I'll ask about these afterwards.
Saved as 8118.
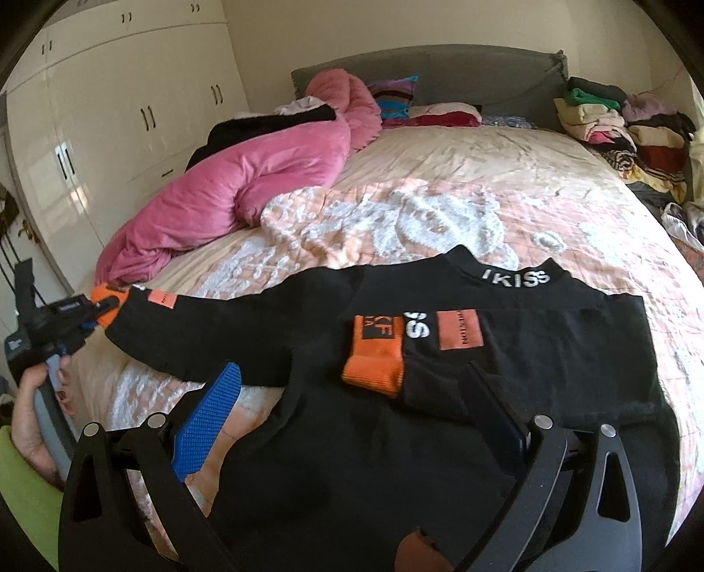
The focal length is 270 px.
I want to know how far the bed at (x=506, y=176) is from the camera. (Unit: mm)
587
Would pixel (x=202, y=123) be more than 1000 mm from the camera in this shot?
yes
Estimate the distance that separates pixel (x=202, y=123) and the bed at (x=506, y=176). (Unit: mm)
2470
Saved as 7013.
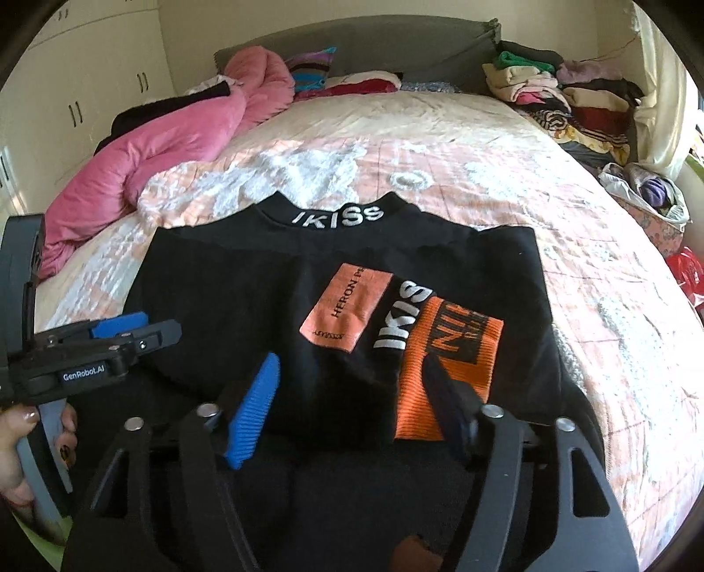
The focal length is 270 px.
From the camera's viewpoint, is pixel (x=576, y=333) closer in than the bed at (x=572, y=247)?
yes
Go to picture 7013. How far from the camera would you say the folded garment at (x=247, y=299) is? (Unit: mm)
188
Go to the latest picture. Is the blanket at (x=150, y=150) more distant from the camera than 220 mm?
yes
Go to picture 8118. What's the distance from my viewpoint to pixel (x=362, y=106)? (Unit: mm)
1371
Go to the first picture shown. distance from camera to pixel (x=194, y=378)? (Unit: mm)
258
